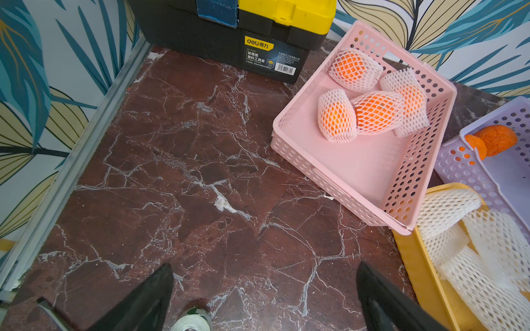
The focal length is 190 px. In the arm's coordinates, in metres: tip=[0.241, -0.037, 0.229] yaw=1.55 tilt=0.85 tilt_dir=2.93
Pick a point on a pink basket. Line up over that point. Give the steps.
Pink basket: pixel (374, 171)
Where the gripper would land: (234, 249)
Offset right in the picture ≈ 0.279 m
Offset up in the picture ≈ 0.138 m
Picture right, in the arm's axes = (cos(yaw), sin(yaw)) = (cos(1.55), sin(1.55)) = (0.021, 1.000)
Picture up, in the arm's axes = (-sin(yaw), cos(yaw)) = (-1.000, 0.021)
Move = offset right × picture right + offset up × picture up = 0.279 × (0.021, 1.000) + 0.138 × (-1.000, 0.021) = (-0.132, 0.282) m
Target = tip + move = (0.241, -0.037) + (-0.132, 0.282) = (0.109, 0.245) m
Length of the move = √((-0.132)² + 0.282²) = 0.311 m
Lined up already (within 0.02 m)? 0.311 ≥ 0.02, so no
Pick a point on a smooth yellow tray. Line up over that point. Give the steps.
Smooth yellow tray: pixel (440, 301)
Where the gripper would land: (234, 249)
Offset right in the picture ≈ 0.296 m
Offset up in the picture ≈ -0.065 m
Picture right, in the arm's axes = (cos(yaw), sin(yaw)) = (cos(1.55), sin(1.55)) = (0.021, 1.000)
Picture up, in the arm's axes = (-sin(yaw), cos(yaw)) = (-1.000, 0.021)
Move = offset right × picture right + offset up × picture up = 0.296 × (0.021, 1.000) + (-0.065) × (-1.000, 0.021) = (0.071, 0.295) m
Target = tip + move = (0.241, -0.037) + (0.071, 0.295) = (0.312, 0.258) m
Length of the move = √(0.071² + 0.295²) = 0.303 m
Lined up already (within 0.02 m)? 0.303 ≥ 0.02, so no
